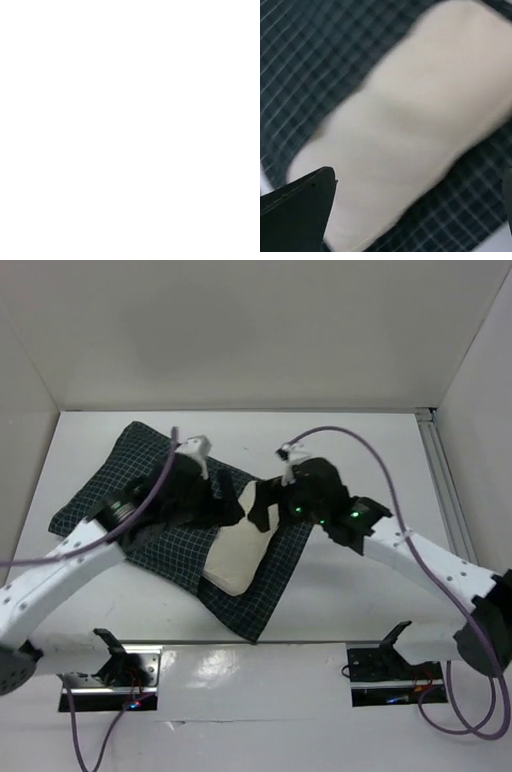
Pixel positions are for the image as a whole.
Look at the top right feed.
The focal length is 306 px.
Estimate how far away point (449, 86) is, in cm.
26.7
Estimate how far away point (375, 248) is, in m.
0.356
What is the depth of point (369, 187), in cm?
29.7
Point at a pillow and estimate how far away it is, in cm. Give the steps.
Position in the image: (431, 115)
Endpoints: (365, 78), (453, 163)
Apparent size = √((453 - 365)² + (163 - 78)²) = 122 px
Actual size ≈ 11.7 cm
Distance = focal length × actual size / apparent size = 306 × 11.7 / 122 = 29.3 cm
